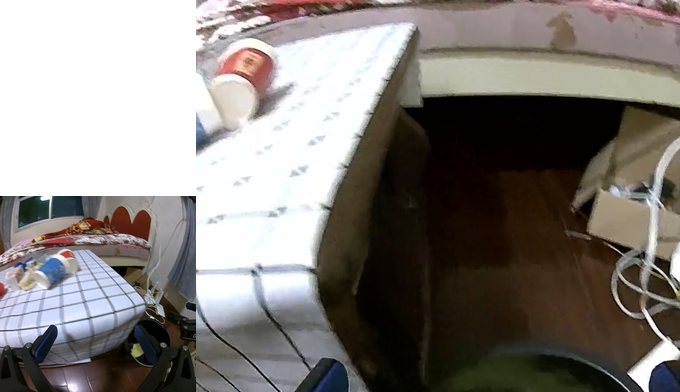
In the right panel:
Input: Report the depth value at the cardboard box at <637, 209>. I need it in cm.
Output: approximately 65.7 cm
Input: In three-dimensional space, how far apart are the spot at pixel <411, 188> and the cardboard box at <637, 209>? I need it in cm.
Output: approximately 45.8 cm
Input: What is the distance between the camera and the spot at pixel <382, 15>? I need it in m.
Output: approximately 0.618 m
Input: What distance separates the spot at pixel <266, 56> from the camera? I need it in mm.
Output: approximately 320 mm
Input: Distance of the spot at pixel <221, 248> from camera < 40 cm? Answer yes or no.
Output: yes
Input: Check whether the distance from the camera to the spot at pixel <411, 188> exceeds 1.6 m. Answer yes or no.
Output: no
